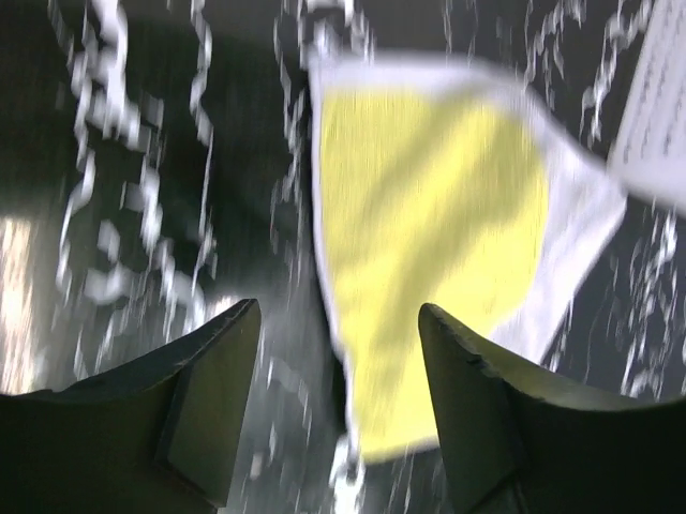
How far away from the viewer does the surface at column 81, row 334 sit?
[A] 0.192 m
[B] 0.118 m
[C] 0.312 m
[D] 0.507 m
A

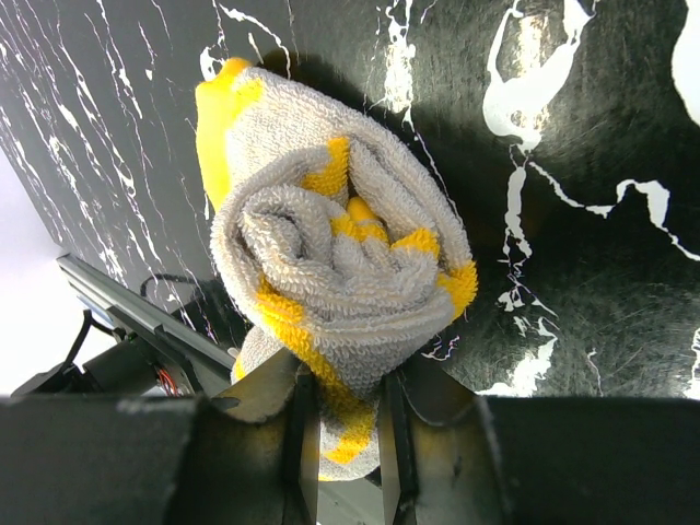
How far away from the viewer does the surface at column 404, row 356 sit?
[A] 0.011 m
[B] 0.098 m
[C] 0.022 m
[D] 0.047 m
B

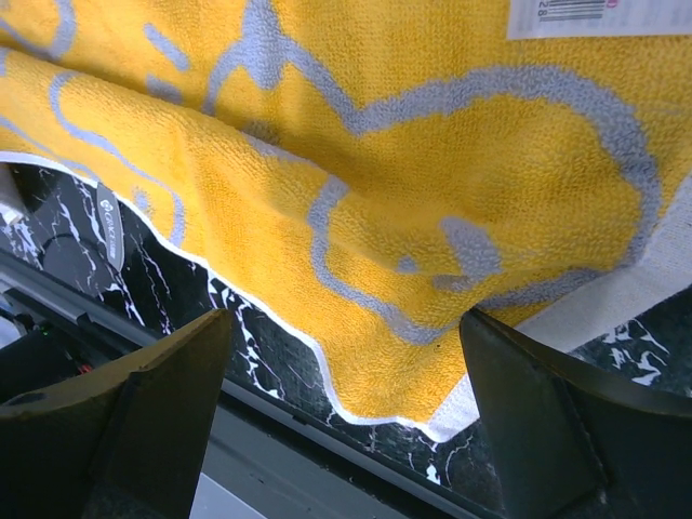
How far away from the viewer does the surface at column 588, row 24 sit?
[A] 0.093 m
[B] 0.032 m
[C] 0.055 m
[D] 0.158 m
A

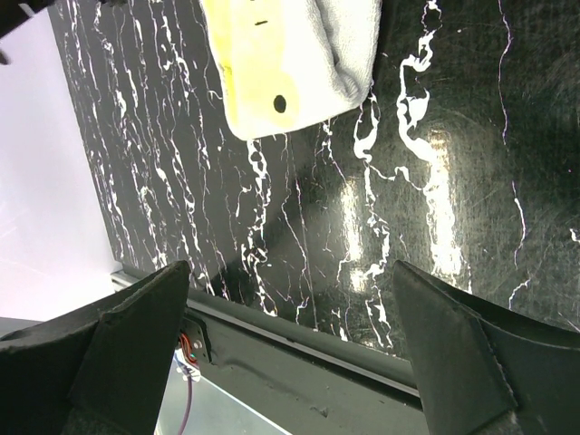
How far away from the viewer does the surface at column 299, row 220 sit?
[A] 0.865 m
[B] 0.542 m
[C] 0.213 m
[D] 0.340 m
D

